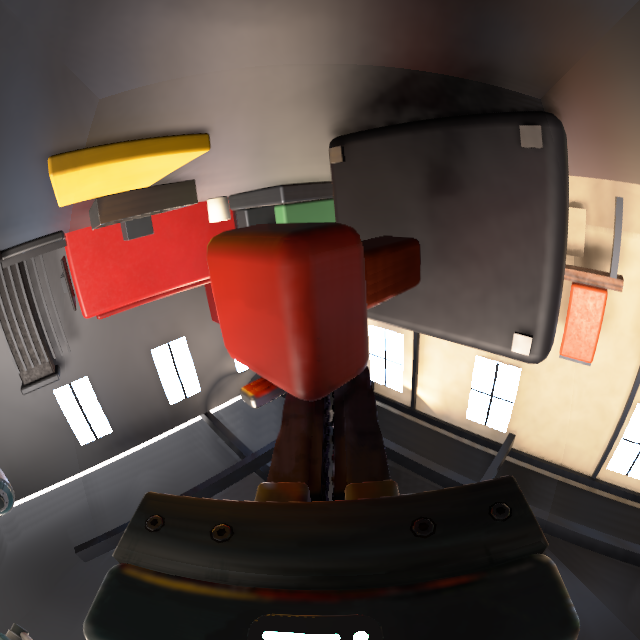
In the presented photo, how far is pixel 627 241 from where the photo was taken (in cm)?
200.9

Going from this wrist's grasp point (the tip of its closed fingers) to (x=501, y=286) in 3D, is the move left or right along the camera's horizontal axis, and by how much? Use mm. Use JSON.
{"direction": "right", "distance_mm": 85}

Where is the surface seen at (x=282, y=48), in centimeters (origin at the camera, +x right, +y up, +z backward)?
(-0.9, 6.7, -6.1)

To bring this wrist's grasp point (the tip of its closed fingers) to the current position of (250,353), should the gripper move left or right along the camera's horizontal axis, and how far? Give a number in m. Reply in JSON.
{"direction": "left", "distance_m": 0.029}

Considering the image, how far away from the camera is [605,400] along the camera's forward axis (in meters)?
2.534

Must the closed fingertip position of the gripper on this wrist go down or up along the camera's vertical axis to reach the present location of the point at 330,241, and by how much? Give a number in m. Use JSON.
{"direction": "up", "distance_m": 0.035}

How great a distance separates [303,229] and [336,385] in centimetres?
4.7

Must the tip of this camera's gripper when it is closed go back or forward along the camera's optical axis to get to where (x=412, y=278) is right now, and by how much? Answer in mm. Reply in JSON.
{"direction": "back", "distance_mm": 24}

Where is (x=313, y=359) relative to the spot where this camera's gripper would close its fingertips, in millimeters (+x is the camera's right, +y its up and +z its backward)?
(-8, 4, 79)

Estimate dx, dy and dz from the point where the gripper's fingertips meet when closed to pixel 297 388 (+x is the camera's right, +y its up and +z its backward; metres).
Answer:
(-0.013, -0.005, 0.074)

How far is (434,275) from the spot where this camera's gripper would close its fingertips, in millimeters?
70

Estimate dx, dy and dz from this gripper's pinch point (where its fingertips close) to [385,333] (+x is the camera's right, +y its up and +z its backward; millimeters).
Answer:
(935, -180, -4457)

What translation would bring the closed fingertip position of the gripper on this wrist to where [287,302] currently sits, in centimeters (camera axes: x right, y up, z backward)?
(-1.4, 1.9, 8.5)

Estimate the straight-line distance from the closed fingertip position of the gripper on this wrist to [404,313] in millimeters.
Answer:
58

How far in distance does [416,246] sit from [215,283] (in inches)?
3.49

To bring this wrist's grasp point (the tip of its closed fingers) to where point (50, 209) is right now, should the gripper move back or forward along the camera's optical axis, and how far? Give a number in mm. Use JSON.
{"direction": "forward", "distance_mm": 65}

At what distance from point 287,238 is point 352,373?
0.153 ft

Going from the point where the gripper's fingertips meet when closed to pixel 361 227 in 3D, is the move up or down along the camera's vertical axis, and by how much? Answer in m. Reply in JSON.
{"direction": "up", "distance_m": 0.073}

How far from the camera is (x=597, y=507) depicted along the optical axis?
2532 mm

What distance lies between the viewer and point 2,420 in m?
2.760
